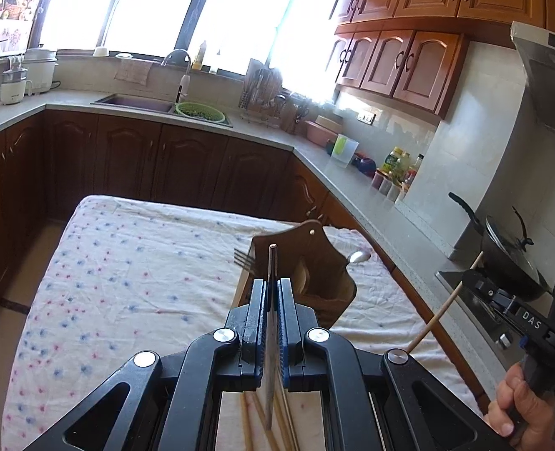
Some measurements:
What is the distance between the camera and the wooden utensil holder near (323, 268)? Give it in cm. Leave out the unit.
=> 36.7
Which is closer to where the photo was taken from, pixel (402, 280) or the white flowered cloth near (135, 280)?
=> white flowered cloth near (135, 280)
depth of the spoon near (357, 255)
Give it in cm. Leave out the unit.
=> 35.8
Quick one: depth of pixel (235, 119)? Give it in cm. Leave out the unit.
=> 152.8
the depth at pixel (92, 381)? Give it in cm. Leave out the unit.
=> 20.3
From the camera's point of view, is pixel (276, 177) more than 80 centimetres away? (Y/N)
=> Y
